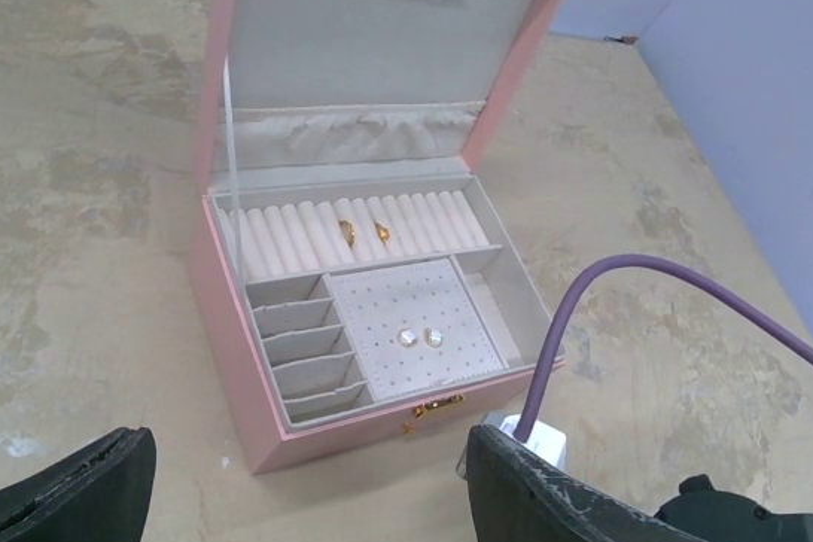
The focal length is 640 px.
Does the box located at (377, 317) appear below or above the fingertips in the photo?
Above.
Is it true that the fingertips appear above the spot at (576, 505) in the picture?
Yes.
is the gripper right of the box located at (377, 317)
No.
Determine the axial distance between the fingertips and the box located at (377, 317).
About 21.5 centimetres.
